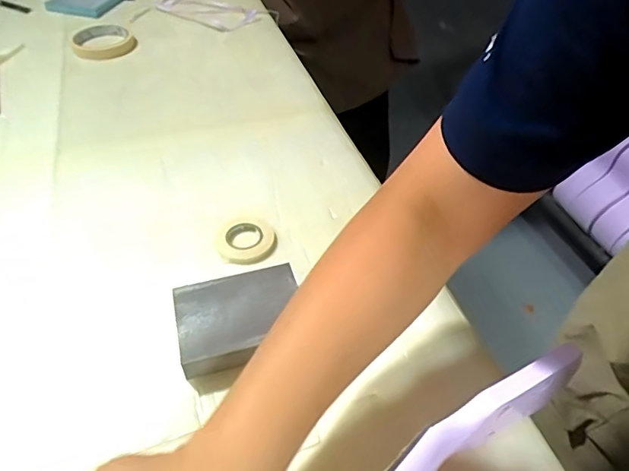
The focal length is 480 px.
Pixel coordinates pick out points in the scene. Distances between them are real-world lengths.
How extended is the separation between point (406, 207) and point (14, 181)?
0.444 meters

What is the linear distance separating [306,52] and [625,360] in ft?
2.755

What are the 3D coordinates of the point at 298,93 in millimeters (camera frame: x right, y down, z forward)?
(-22, -192, 656)

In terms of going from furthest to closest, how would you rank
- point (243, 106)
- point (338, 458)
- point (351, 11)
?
point (351, 11) → point (243, 106) → point (338, 458)

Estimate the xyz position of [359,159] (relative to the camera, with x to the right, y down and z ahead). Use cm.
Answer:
(5.0, -8.5, 54.0)

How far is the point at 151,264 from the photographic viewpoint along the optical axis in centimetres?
53.3

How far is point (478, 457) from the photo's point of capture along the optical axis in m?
0.330

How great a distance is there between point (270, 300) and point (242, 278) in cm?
3.3

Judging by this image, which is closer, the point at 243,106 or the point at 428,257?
the point at 428,257

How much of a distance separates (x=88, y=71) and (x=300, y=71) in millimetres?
291

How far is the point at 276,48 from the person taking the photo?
0.742 metres

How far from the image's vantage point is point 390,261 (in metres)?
0.282

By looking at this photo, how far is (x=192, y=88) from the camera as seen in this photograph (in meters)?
0.638

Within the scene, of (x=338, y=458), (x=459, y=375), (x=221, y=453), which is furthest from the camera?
(x=459, y=375)

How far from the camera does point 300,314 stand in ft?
0.933

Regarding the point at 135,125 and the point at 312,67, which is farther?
the point at 312,67

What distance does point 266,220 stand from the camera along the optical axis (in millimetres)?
473

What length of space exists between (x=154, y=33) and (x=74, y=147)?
0.321 meters

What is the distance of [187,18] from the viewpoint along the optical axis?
0.801 m

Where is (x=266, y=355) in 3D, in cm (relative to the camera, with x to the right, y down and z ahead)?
(-2.7, 6.8, 27.4)

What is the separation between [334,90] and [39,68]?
2.122 feet

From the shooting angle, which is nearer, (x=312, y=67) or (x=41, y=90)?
(x=41, y=90)

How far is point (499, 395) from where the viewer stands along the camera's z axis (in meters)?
0.296
